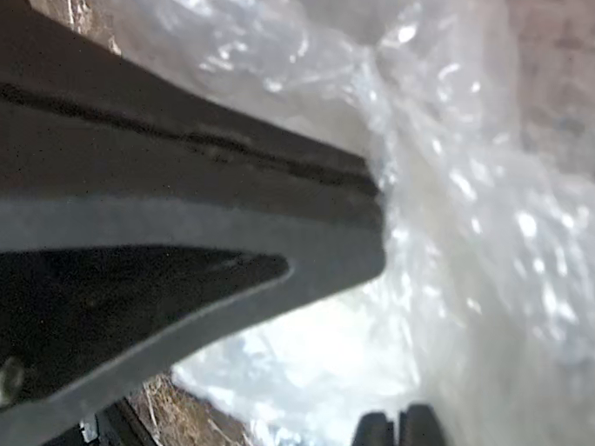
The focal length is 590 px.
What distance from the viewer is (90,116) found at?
0.090m

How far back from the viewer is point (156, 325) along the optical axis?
108 mm

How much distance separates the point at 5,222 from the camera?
0.083 meters

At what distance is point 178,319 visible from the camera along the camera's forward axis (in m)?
0.106

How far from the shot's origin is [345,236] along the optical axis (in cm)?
9.2

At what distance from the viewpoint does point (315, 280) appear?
9.9 cm

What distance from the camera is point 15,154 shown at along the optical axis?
0.275 ft

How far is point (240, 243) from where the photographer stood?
9.2 centimetres
